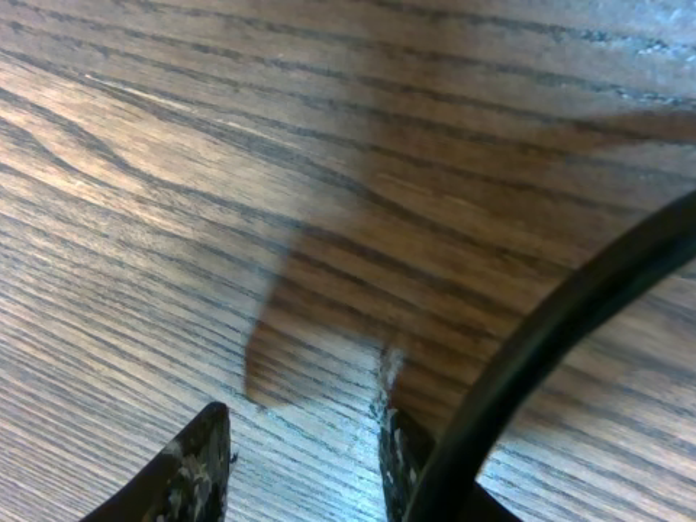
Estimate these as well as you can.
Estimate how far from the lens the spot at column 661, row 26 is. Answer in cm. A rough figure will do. 7 cm
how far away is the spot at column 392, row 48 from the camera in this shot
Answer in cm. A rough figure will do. 7 cm
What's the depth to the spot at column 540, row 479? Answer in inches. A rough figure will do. 4 in
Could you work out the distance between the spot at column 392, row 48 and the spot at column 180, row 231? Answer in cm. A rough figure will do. 5 cm
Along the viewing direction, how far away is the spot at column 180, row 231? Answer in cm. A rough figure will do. 9 cm
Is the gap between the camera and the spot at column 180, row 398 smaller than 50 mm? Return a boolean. false
